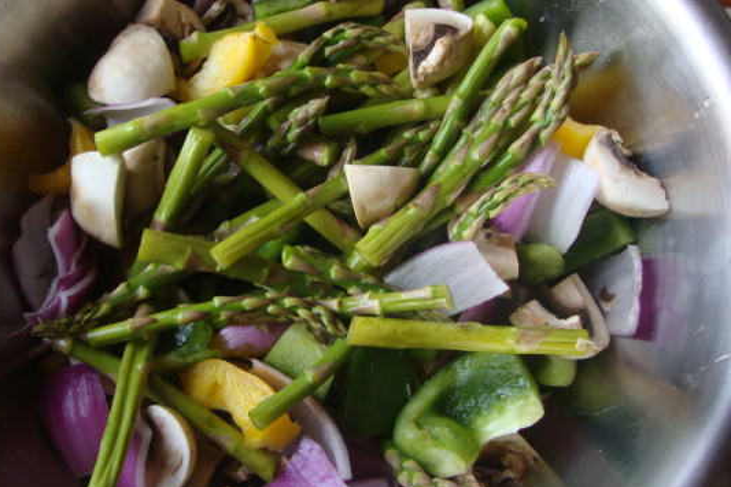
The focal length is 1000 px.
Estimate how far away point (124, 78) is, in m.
0.405
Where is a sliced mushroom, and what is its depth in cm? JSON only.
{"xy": [168, 456], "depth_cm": 37.2}
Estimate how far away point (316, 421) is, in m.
0.381
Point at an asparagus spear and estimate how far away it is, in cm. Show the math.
Position in the image: (273, 310)
Edges: (78, 335), (449, 297)
Size in the image = √((449 - 78)² + (335 - 297)²) = 373 px
True size ≈ 13.8 cm
Depth = focal length · true size / size in the image = 1000 · 13.8 / 373 = 37.0 cm
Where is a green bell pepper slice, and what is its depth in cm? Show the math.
Position in the image: (466, 410)
Edges: (401, 452), (528, 371)
Size in the image = √((528 - 401)² + (452 - 371)²) = 151 px
True size ≈ 5.7 cm
Depth = focal length · true size / size in the image = 1000 · 5.7 / 151 = 37.7 cm
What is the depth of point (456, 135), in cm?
40.7
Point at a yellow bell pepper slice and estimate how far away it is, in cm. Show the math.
Position in the image: (237, 401)
Edges: (192, 365), (291, 441)
Size in the image = √((291 - 192)² + (441 - 365)²) = 125 px
True size ≈ 4.7 cm
Depth = focal length · true size / size in the image = 1000 · 4.7 / 125 = 37.6 cm
